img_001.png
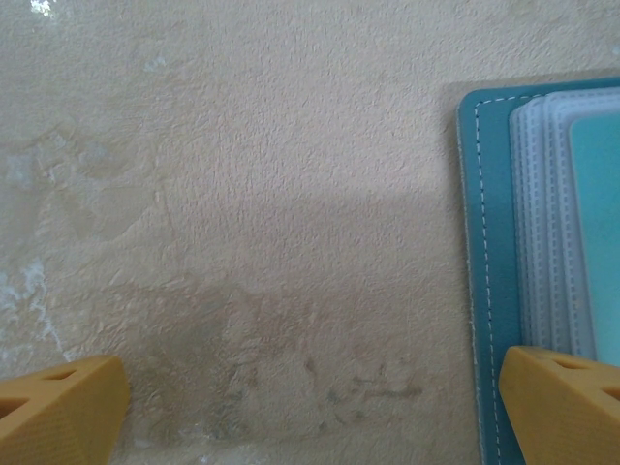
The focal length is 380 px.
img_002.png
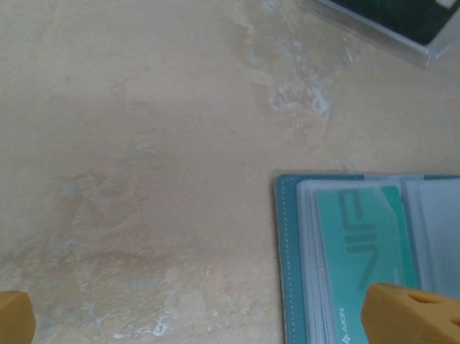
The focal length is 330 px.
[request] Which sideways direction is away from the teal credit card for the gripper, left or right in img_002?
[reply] left
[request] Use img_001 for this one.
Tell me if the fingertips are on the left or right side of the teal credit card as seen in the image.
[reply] left
